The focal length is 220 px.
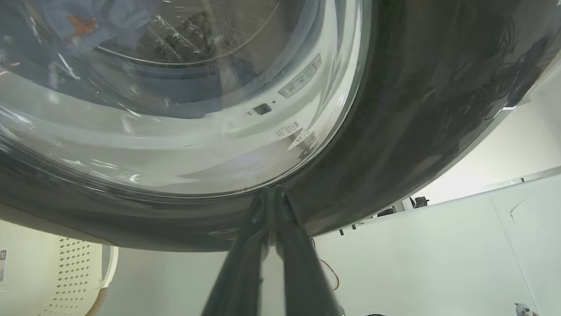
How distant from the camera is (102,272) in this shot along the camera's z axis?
1.125 feet

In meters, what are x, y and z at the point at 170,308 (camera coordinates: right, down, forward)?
(-0.279, 0.384, 0.554)

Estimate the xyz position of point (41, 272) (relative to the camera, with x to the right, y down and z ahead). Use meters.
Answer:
(-0.412, 0.198, 0.357)

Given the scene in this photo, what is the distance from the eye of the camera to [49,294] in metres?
0.345

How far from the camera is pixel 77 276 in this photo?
354mm

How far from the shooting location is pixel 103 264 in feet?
1.142

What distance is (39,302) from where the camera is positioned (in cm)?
33.3

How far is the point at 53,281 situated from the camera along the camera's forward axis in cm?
35.8

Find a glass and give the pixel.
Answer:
(79, 23)

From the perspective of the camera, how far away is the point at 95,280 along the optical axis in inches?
13.36

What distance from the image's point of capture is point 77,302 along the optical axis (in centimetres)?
32.6
